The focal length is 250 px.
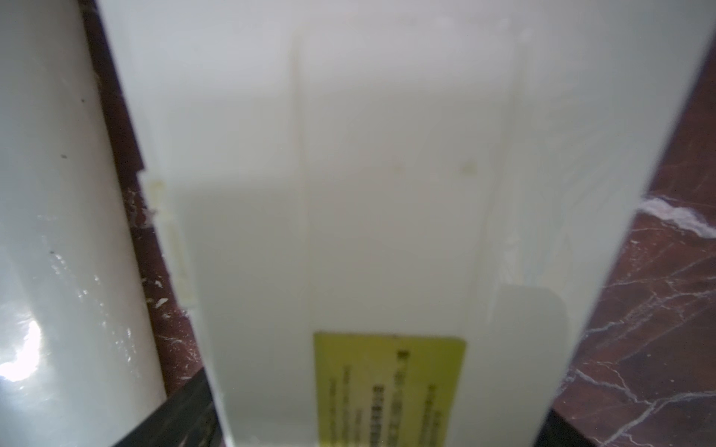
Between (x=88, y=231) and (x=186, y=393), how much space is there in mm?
91

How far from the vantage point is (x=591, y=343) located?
175mm

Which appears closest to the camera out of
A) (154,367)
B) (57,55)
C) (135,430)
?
(135,430)

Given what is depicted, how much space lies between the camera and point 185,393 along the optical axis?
73 millimetres

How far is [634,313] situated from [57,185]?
0.318 metres

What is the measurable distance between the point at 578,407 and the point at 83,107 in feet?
1.169

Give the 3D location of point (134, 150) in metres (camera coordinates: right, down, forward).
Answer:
(-0.117, -0.035, 0.135)

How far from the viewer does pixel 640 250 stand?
150 millimetres

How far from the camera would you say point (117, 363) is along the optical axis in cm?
13.3

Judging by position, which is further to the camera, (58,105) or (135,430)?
(58,105)

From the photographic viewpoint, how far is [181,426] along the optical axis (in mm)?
65

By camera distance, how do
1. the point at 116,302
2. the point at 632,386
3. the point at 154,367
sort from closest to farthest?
the point at 116,302
the point at 154,367
the point at 632,386

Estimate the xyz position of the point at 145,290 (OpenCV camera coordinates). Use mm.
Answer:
(-138, 44, 167)

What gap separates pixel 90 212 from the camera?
4.38 inches

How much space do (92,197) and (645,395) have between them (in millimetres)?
374

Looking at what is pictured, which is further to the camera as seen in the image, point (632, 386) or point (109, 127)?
point (632, 386)

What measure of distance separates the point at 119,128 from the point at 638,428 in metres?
0.416

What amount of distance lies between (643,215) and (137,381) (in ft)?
1.003

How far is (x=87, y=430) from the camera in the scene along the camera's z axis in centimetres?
13.2

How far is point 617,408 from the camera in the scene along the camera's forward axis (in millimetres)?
197

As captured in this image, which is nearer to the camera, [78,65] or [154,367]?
[78,65]

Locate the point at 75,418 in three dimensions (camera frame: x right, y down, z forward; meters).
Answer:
(-0.140, 0.093, 0.127)

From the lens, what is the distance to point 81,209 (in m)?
0.108
